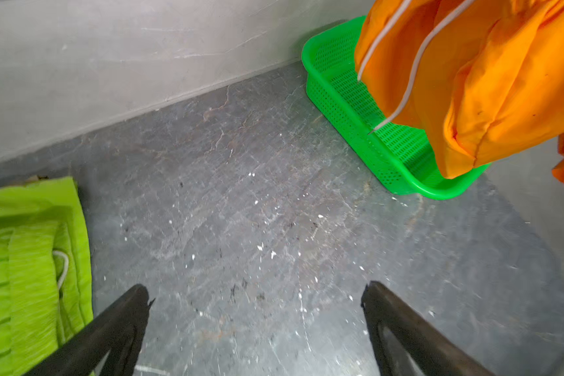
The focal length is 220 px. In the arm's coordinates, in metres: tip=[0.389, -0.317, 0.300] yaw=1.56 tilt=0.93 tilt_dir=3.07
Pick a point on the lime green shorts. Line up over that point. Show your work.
Lime green shorts: at (9, 258)
Going straight down, the gripper lands at: (238, 294)
Gap right in the picture ~ -0.291 m
Gap up in the picture ~ 0.041 m
Picture right, in the arm's axes = (cos(yaw), sin(yaw)) = (cos(1.56), sin(1.56)) = (0.011, 1.000)
Picture up, in the arm's axes = (-sin(yaw), cos(yaw)) = (-1.000, 0.011)
Move = gap right * picture right + gap up * picture up = -0.291 * (0.011, 1.000) + 0.041 * (-1.000, 0.011) = (-0.044, -0.291) m
Goal = tip + move = (0.389, -0.317) + (-0.044, -0.291) = (0.345, -0.608) m
Distance to move = sqrt((-0.044)**2 + (-0.291)**2) = 0.294 m
Already lined up (within 0.02 m)? 0.294 >= 0.02, so no
